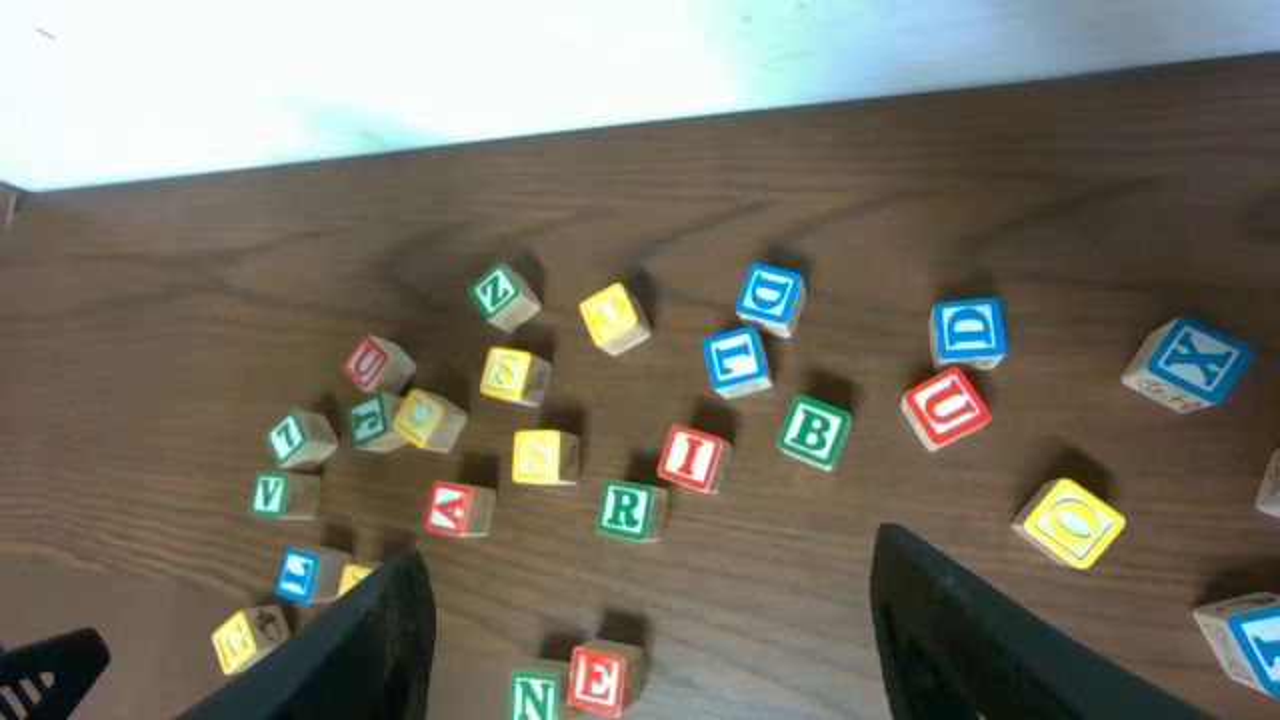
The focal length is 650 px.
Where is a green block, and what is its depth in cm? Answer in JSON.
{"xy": [815, 427], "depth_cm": 33.4}
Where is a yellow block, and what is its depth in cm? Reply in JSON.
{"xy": [1073, 523], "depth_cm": 28.7}
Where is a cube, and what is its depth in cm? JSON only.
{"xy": [945, 409], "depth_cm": 31.6}
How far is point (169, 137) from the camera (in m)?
0.537
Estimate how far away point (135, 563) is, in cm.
51.1
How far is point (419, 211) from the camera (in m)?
0.498
